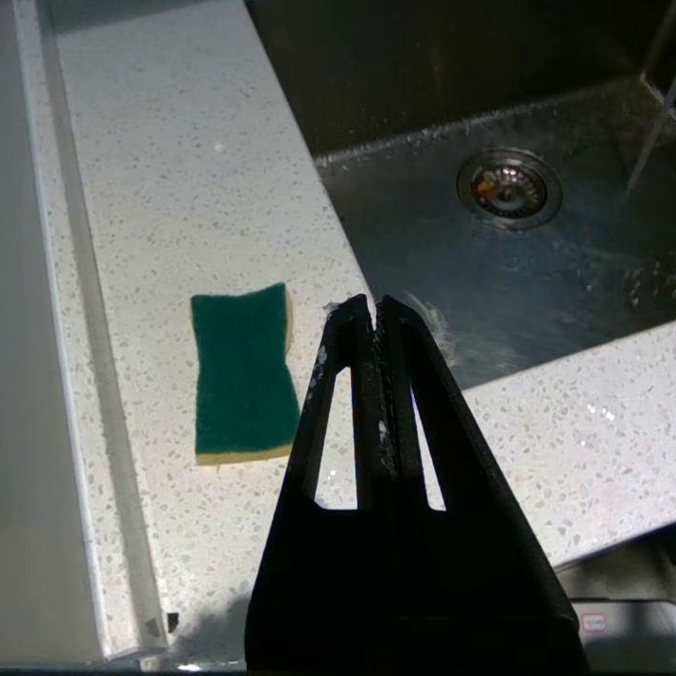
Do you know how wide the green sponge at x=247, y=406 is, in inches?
2.0 in
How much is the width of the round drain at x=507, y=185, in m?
0.119 m
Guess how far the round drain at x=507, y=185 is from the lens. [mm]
706 mm
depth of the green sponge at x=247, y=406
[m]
0.328 m
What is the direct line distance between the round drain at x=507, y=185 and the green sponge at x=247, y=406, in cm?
50.5 cm
